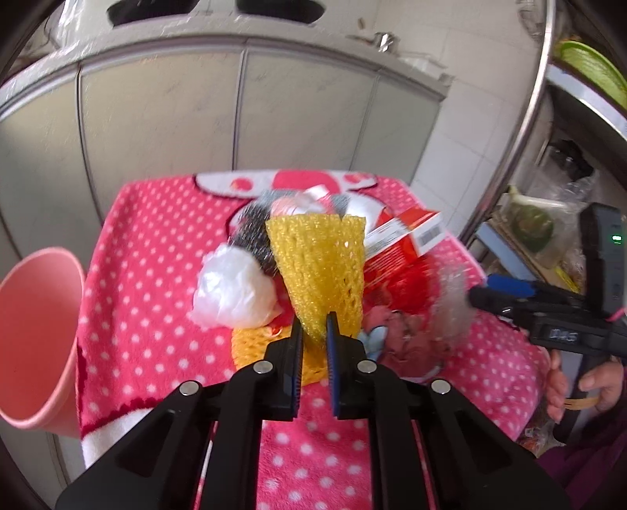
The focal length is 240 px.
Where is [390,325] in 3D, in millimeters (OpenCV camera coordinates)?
(49, 43, 145)

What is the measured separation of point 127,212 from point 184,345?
0.187 m

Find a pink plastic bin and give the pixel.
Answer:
[35,332]

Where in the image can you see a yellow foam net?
(317,266)

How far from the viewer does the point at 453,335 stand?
0.165m

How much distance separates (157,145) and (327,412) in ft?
1.920

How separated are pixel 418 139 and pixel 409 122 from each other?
108 mm

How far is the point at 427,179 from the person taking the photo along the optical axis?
2.945ft

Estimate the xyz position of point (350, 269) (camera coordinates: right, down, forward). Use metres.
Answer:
(0.018, 0.005, 0.116)

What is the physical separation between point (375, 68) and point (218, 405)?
774 mm

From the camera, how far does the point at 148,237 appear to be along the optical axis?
8.34 inches

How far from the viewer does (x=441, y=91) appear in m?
0.651

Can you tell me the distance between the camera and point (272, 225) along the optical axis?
0.099 meters

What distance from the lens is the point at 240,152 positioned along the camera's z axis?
54.7 cm

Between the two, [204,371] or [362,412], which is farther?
[204,371]

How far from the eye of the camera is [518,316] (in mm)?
118

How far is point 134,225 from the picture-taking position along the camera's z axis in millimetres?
217

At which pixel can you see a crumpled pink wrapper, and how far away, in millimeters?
(403, 336), 142 millimeters

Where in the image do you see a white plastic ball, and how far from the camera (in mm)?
[231, 290], 140 mm

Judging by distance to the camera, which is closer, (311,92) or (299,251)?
(299,251)

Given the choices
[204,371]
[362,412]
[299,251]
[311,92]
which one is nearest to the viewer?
[362,412]
